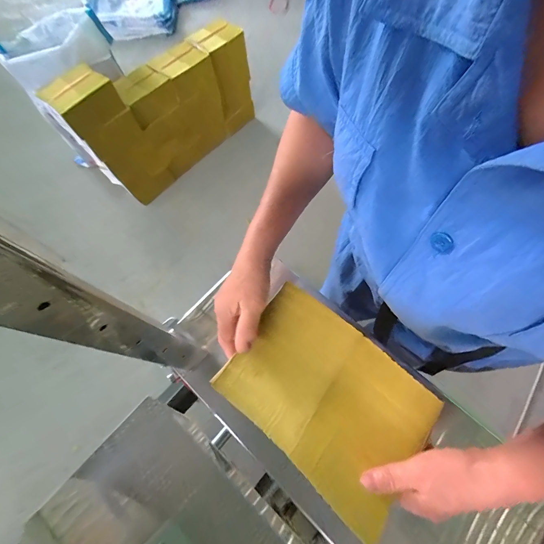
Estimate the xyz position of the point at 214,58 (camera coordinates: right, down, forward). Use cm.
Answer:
(-26.2, -97.9, 132.1)

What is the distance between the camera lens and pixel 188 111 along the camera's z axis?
1359 mm

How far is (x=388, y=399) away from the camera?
322 mm

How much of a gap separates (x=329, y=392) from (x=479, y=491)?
153mm

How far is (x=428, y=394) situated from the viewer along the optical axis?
0.319 m

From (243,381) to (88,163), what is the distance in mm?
1720

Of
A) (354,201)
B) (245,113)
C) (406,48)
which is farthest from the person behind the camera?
(245,113)

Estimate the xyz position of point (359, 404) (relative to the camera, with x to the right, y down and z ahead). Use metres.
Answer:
(0.100, 0.150, 0.325)

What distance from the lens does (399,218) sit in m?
0.218

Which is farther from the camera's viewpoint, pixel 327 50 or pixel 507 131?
pixel 327 50

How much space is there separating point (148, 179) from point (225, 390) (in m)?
1.319

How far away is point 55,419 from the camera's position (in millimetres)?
1212

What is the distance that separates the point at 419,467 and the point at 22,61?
5.402 ft

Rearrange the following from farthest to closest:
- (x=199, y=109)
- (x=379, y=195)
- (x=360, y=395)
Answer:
1. (x=199, y=109)
2. (x=360, y=395)
3. (x=379, y=195)

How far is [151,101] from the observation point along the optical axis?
1.190 metres

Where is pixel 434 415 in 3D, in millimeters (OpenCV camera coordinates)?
(178, 156, 310)

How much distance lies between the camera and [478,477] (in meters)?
0.254

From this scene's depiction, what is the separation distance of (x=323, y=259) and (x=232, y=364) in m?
0.761

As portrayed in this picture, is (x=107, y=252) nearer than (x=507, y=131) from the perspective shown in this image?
No

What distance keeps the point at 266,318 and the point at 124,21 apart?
2.717 m

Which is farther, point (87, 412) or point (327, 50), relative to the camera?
point (87, 412)

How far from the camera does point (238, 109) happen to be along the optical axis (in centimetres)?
158.1

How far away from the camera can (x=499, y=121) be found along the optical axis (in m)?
0.144
